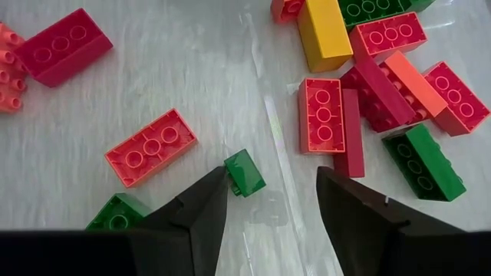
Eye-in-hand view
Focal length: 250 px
[INFO] fingertips nearer the small square green brick at (244, 172) or the long orange brick at (151, 146): The small square green brick
